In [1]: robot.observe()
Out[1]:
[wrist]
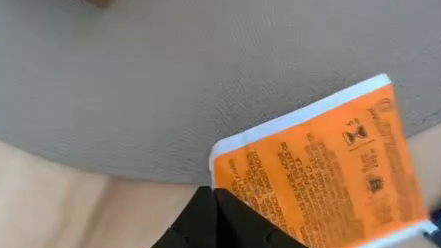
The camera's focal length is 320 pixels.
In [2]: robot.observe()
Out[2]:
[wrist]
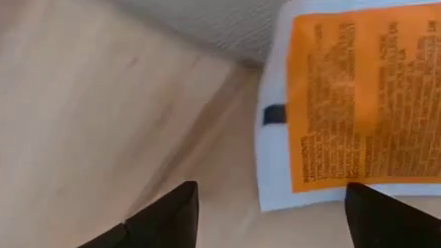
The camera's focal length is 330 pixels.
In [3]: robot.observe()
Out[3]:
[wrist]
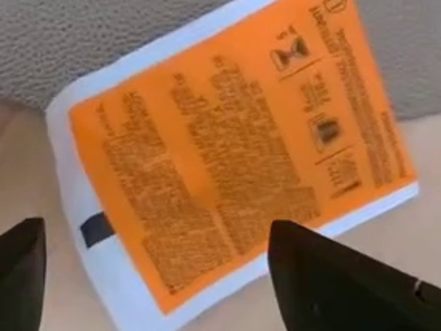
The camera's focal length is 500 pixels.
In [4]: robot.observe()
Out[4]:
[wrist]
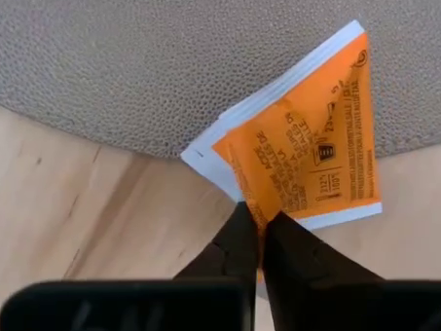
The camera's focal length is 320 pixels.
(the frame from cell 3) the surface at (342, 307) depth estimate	83 millimetres
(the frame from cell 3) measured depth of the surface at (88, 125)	111 millimetres
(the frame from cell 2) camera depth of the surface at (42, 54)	113 millimetres
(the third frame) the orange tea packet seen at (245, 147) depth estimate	119 millimetres
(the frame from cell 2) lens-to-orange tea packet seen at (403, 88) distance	91 millimetres
